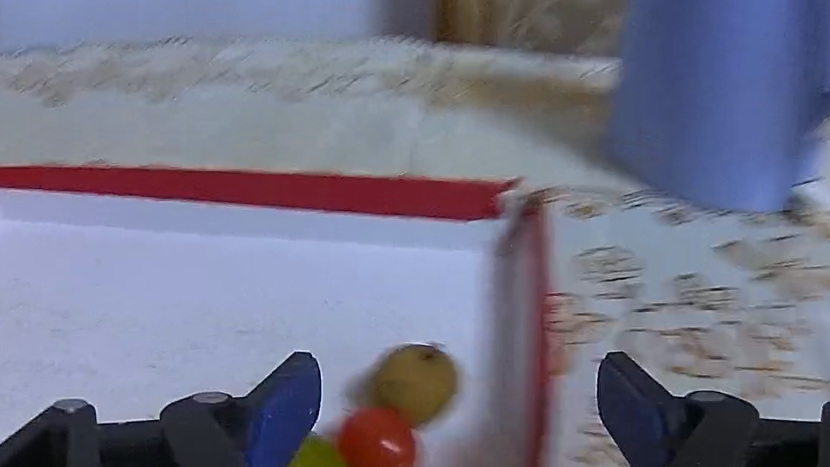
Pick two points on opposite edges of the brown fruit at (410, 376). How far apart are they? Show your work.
Real size ≈ 2.6 cm
Opposite edges: (382, 359), (450, 401)
Size in pixels = √((450 - 382)² + (401 - 359)²) = 80 px
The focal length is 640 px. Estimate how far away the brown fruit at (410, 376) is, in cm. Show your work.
Depth = focal length × real size / size in pixels = 640 × 2.6 / 80 = 20.8 cm
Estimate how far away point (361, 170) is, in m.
0.372
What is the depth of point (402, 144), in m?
0.407
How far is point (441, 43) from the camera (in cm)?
84.4
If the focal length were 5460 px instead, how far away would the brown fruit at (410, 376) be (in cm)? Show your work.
Depth = focal length × real size / size in pixels = 5460 × 2.6 / 80 = 177.4 cm
